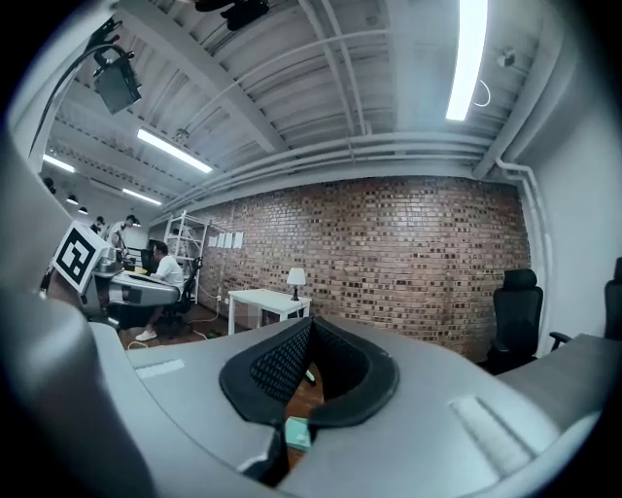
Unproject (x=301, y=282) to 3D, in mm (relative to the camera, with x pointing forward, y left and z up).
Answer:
(1587, 129, -393)

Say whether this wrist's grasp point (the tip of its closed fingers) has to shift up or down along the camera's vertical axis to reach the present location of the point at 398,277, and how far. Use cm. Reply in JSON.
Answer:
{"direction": "down", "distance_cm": 28.9}

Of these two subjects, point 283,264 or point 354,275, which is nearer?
point 354,275

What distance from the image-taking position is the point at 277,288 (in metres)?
2.02

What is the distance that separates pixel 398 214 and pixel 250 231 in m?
2.29

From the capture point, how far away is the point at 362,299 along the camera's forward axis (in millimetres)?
1580

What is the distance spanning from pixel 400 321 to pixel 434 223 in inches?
46.72

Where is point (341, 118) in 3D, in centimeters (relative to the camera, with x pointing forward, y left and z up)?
(153.1, -36.6, 167.5)

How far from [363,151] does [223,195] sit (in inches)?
123.24

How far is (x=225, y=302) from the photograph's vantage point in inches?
93.56

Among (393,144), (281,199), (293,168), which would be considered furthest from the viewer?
(281,199)

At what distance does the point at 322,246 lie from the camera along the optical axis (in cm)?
188.5

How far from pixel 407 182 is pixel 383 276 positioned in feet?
4.08

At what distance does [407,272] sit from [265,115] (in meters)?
2.68

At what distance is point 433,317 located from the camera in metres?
1.24

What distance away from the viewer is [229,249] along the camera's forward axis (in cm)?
256.3

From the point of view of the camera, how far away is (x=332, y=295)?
1.72 metres

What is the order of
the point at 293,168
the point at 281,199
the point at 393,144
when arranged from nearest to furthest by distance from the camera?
the point at 393,144, the point at 293,168, the point at 281,199

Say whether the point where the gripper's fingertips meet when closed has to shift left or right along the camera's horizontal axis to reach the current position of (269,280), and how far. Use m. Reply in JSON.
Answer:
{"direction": "left", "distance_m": 0.639}

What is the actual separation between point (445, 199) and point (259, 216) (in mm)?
2735

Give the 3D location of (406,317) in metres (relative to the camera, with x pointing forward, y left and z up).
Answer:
(1.361, -1.022, -0.775)

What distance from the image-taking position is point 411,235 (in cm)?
149.9

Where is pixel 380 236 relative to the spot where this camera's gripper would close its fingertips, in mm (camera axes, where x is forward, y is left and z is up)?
(1529, -795, 171)

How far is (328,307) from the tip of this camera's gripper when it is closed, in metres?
1.75

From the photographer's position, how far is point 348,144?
1.48 meters

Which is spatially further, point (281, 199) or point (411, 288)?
point (281, 199)

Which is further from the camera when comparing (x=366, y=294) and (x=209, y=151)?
(x=209, y=151)
